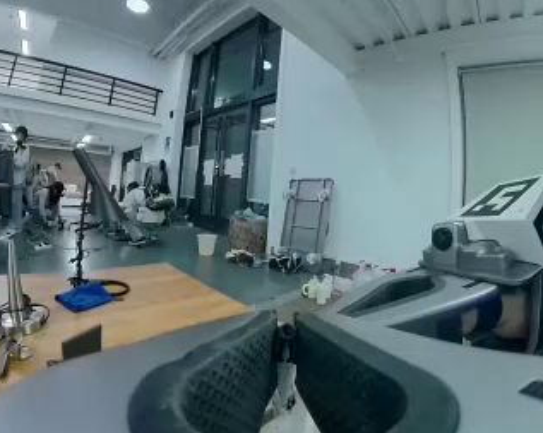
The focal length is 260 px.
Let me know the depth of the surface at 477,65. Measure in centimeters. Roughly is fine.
Maybe 182 cm.
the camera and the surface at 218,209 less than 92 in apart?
no
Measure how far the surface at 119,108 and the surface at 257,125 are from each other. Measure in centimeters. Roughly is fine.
That's roughly 340 cm.
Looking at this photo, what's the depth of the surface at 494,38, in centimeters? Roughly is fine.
Roughly 155 cm from the viewpoint.
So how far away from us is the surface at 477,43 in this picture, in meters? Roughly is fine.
It's 1.70 m away.
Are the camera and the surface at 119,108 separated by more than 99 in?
yes
